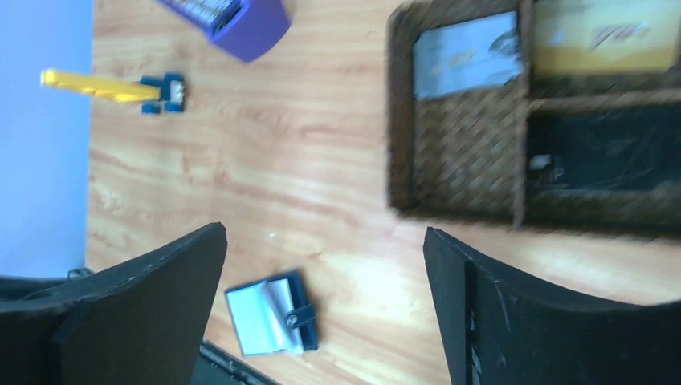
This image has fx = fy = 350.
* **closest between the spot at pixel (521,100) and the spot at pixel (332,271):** The spot at pixel (521,100).
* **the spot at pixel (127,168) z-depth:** 65.9 cm.
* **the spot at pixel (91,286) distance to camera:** 8.5 cm.
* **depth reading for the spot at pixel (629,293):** 28.9 cm.
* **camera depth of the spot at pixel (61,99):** 70.7 cm.
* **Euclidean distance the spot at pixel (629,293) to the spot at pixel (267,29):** 46.8 cm.
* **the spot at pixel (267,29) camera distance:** 43.6 cm.
